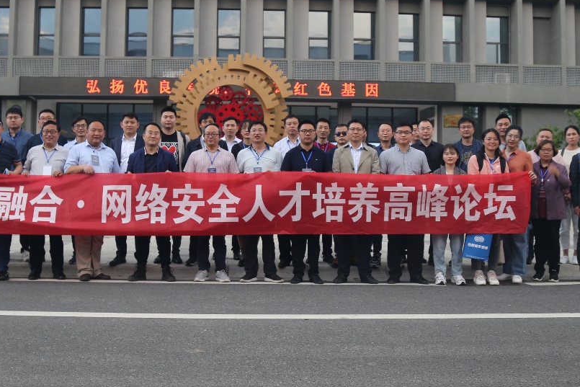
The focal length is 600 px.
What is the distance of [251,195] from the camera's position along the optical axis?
26.8ft

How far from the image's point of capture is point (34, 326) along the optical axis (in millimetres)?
5358

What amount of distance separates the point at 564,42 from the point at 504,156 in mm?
20370

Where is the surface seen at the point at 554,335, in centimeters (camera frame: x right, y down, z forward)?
(229, 122, 547)

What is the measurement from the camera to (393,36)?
25725 mm

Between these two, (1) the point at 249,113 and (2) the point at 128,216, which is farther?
(1) the point at 249,113

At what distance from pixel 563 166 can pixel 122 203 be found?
618 cm

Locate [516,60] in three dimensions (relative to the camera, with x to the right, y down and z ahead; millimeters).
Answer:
(9765, -5745, 26365)

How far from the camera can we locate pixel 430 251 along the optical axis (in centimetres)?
934

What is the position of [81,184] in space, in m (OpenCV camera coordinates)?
(-2.86, -0.13, 8.10)

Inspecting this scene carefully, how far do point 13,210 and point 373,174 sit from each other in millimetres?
4906

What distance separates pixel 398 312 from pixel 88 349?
310 cm

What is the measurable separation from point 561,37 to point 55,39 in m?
21.5

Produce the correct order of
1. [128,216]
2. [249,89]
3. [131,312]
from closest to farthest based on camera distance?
1. [131,312]
2. [128,216]
3. [249,89]

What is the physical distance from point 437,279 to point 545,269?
2.26 metres

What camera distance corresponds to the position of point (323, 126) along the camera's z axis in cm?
1053

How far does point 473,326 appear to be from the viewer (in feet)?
18.8

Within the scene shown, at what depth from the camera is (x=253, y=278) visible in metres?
8.17

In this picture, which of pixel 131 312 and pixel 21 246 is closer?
pixel 131 312

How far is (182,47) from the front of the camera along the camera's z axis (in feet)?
82.2

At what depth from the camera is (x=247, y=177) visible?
26.9 ft

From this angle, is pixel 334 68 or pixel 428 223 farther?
pixel 334 68

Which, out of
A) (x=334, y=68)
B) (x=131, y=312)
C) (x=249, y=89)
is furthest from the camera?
(x=334, y=68)
